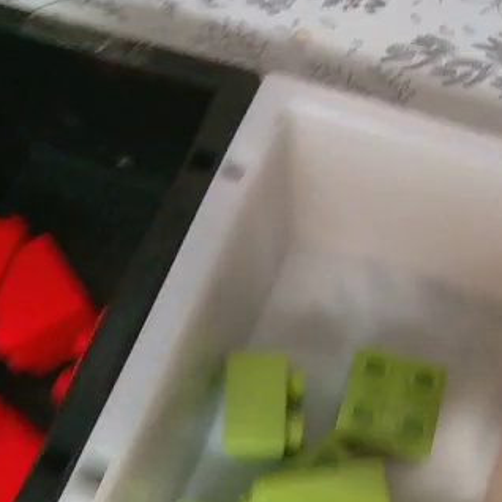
Query: Give your best guess for how wide the lime green lego at (392, 400) is. (in mm) Use a full sentence.
Result: The lime green lego at (392, 400) measures 30mm across.
Query: From the camera, how far is the lime green lego at (392, 400)? (in mm) Use a full sentence.
Result: The distance between the lens and the lime green lego at (392, 400) is 204mm.
Query: How far is the white bin from where the picture was taken? (in mm) Use a full sentence.
Result: The white bin has a depth from the camera of 224mm.
